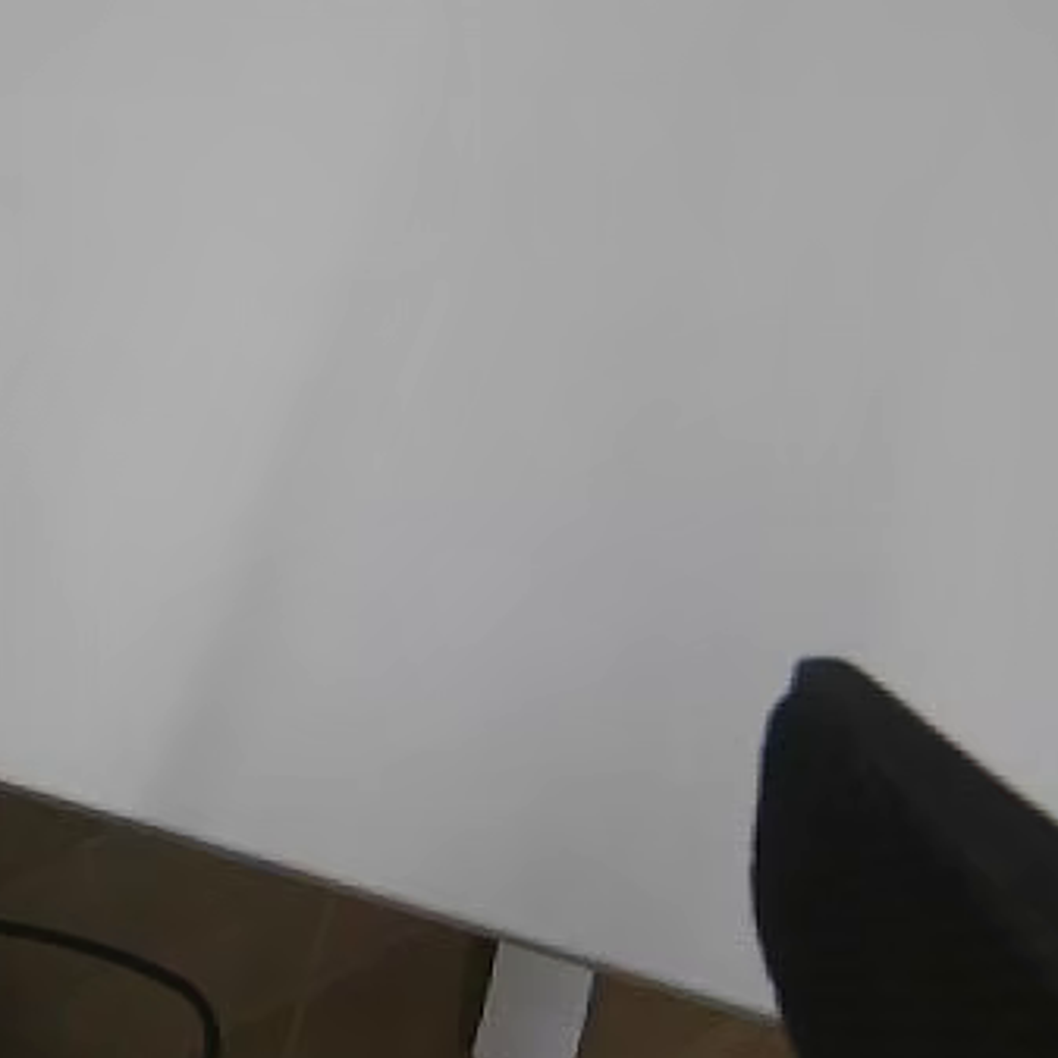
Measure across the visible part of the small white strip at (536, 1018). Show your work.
Physical span ≈ 6.8 cm
Edge pixels: (480, 1004), (581, 1029)
Span in the image = √((581 - 480)² + (1029 - 1004)²) = 104 px
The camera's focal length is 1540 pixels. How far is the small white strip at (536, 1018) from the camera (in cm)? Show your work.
Distance = focal length · physical span / span in the image = 1540 · 6.8 / 104 = 100.7 cm
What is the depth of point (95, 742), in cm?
32.0
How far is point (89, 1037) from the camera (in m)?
1.03
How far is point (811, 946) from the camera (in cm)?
10.6
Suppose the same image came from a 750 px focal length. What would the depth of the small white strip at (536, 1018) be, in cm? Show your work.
Distance = focal length · physical span / span in the image = 750 · 6.8 / 104 = 49.0 cm
